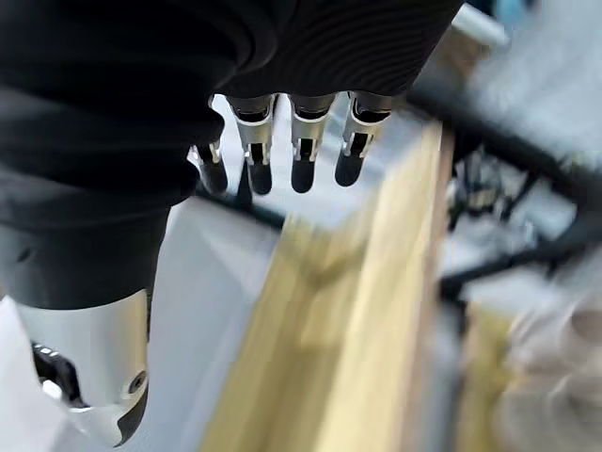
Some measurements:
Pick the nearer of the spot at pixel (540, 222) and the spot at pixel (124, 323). The spot at pixel (124, 323).
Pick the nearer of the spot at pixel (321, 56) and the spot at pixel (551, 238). The spot at pixel (321, 56).
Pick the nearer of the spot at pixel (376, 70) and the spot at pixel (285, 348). The spot at pixel (376, 70).
